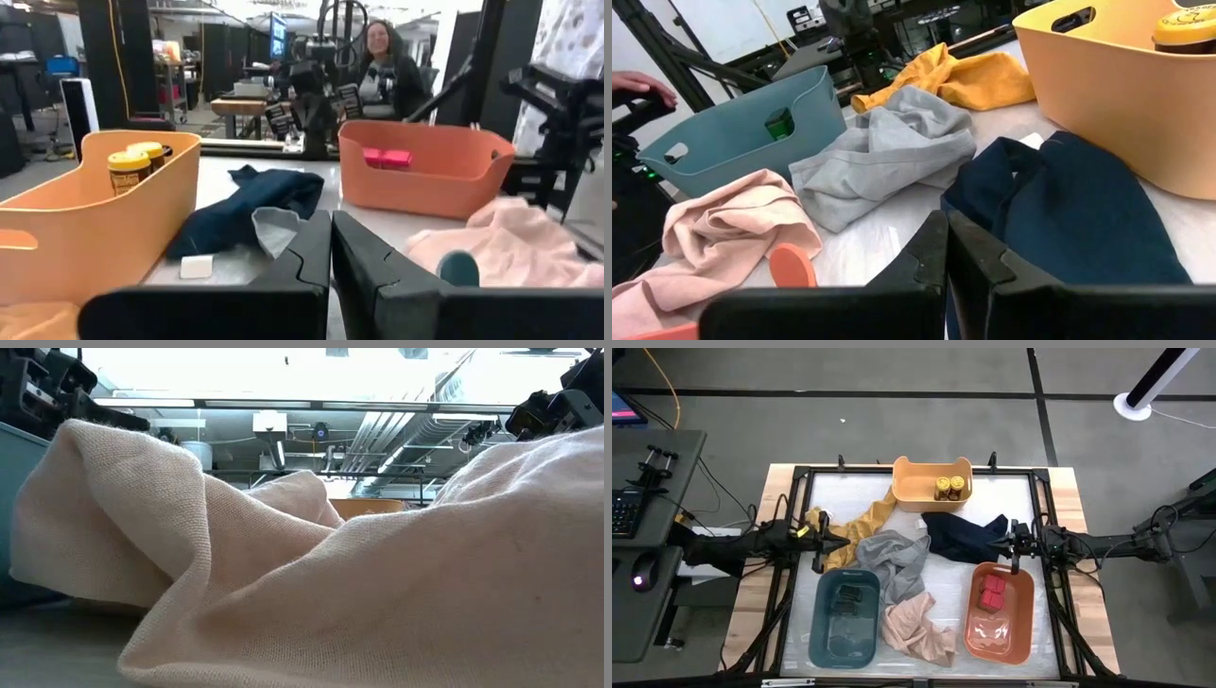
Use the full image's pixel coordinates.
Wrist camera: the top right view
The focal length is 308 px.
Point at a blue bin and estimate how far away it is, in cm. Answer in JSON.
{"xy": [744, 132], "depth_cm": 56.6}
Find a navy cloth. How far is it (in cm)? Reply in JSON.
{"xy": [1084, 217], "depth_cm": 23.3}
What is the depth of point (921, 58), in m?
0.630
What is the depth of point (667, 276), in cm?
28.0
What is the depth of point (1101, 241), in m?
0.212
